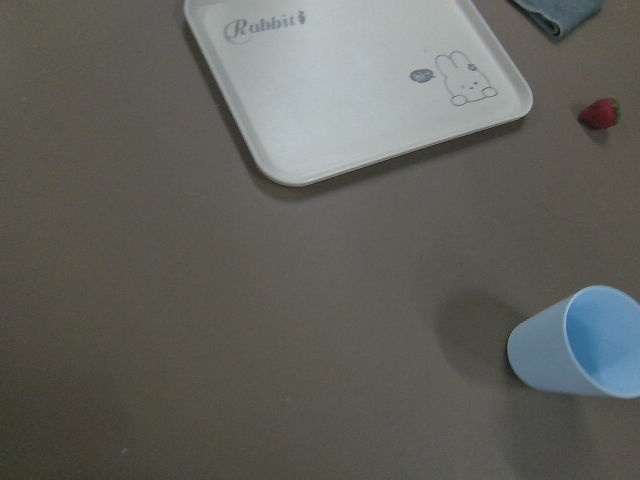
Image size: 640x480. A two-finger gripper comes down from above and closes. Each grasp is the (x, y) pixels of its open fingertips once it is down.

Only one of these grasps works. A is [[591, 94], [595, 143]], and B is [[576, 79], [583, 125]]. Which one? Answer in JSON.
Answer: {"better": "A", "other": "slips"}

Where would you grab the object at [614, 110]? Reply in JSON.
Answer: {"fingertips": [[575, 107], [617, 127]]}

